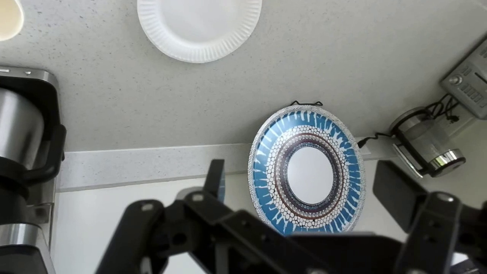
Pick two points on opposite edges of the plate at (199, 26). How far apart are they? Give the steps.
True size ≈ 20.9 cm
Edge pixels: (144, 31), (252, 31)
Size in pixels = 252 - 144 = 108 px
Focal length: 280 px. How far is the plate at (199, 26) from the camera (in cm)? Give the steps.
Depth = focal length × true size / size in pixels = 280 × 20.9 / 108 = 54.2 cm
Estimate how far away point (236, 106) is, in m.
0.75
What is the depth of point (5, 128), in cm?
45.2
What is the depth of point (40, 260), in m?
0.36
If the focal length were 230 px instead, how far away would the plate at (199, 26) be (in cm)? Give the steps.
Depth = focal length × true size / size in pixels = 230 × 20.9 / 108 = 44.5 cm
